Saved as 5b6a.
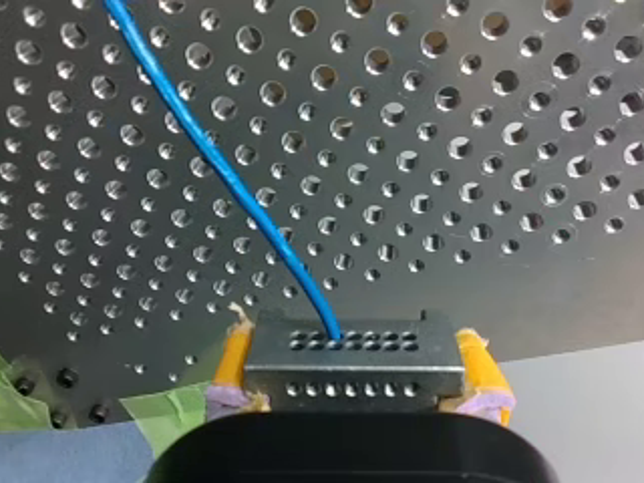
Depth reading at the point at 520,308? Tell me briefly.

Somewhere near 0.270 metres.

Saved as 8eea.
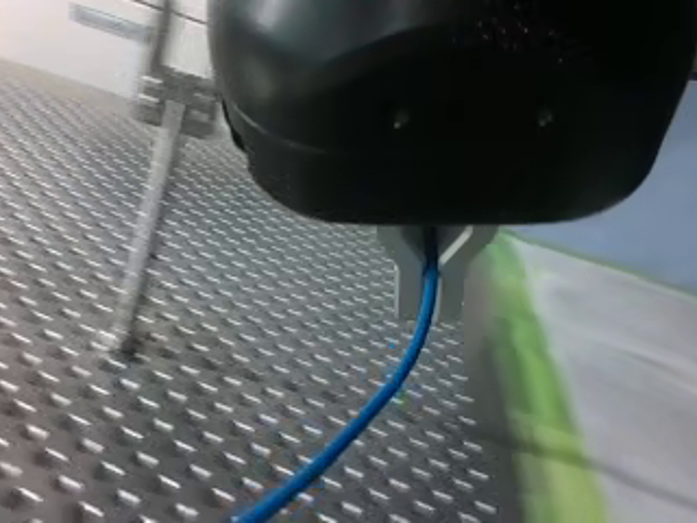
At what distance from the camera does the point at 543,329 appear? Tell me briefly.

0.474 metres or so.

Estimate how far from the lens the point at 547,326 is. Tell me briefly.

0.482 metres, roughly.

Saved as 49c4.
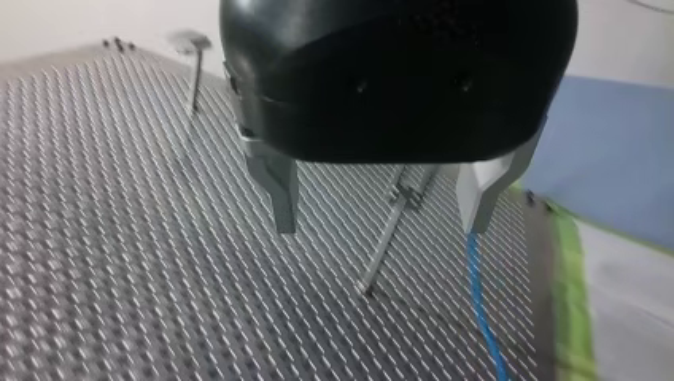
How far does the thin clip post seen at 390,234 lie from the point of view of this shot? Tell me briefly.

About 0.445 metres from the camera.

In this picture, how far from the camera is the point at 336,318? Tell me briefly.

It's roughly 0.438 metres from the lens.

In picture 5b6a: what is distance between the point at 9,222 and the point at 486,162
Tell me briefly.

Roughly 0.210 metres.

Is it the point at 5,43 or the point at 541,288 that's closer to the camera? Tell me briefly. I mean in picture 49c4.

The point at 541,288 is nearer.

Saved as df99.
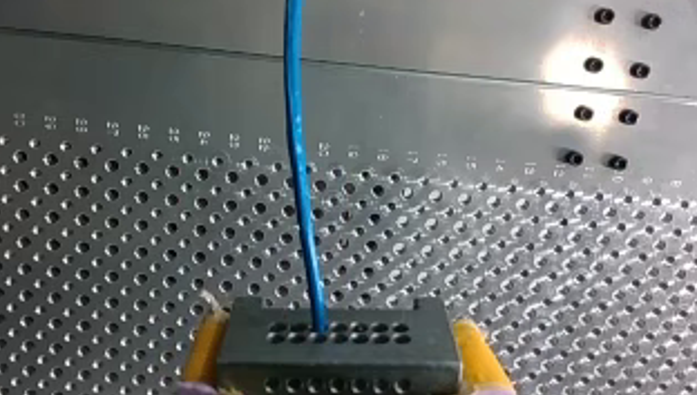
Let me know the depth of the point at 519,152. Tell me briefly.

Approximately 0.456 metres.

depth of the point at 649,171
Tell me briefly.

Looks like 0.462 metres.

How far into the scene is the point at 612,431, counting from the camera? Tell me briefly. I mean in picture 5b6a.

0.316 metres.

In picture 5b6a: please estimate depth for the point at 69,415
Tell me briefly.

Somewhere near 0.354 metres.

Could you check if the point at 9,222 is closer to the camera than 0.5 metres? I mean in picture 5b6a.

Yes.

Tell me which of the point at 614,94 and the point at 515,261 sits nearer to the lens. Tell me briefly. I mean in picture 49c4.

the point at 515,261

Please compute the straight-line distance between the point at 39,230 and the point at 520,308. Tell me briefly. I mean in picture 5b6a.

0.218 metres or so.

